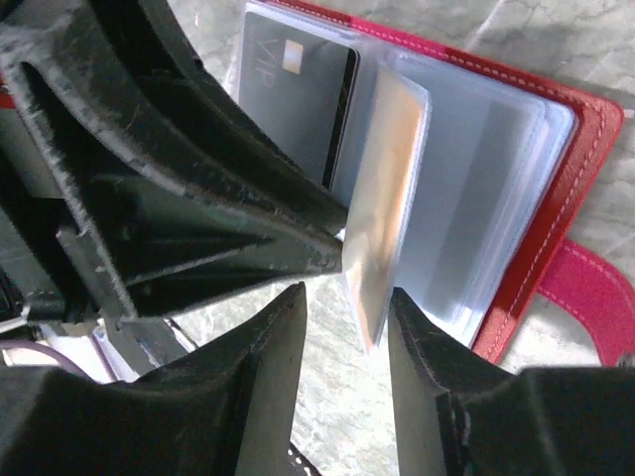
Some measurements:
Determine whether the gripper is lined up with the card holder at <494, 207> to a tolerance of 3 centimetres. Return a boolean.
False
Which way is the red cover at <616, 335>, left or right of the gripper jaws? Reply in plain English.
Relative to the end effector, the red cover at <616, 335> falls on the right.
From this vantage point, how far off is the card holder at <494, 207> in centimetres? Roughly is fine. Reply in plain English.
The z-distance from the camera to the card holder at <494, 207> is 14 centimetres.
